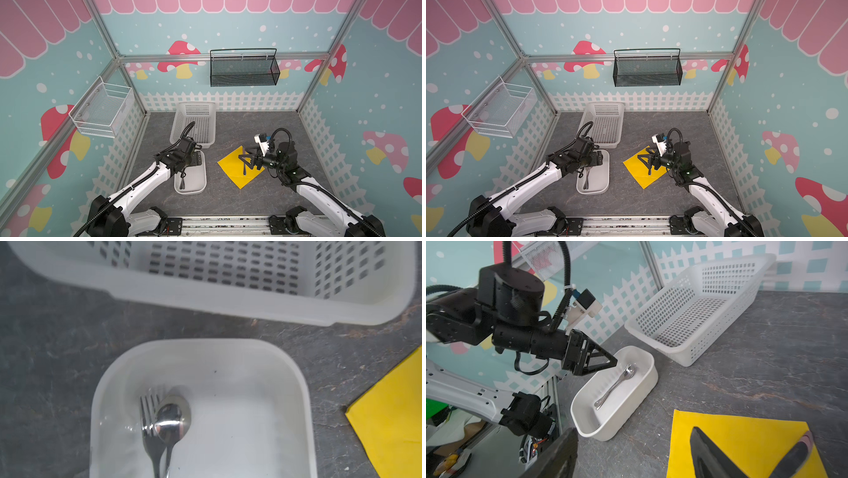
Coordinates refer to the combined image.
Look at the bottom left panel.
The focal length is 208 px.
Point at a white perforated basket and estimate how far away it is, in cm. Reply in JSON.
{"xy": [227, 299], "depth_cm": 13.0}
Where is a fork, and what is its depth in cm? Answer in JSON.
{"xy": [151, 428], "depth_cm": 20.8}
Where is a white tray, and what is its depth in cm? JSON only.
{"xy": [307, 421], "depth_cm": 16.6}
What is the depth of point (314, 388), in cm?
24.1
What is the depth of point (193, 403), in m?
0.217
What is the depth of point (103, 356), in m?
0.213
